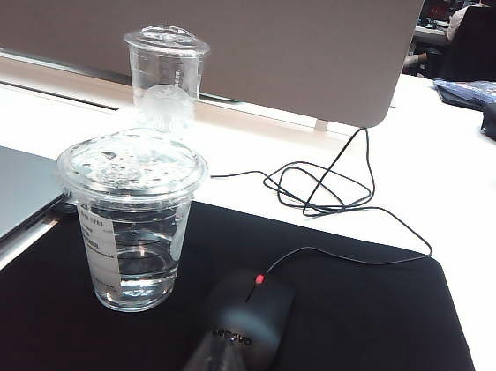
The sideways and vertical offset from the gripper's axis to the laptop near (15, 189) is 22.0 centimeters to the left and 10.6 centimeters down.
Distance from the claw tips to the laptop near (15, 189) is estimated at 35.1 centimeters.
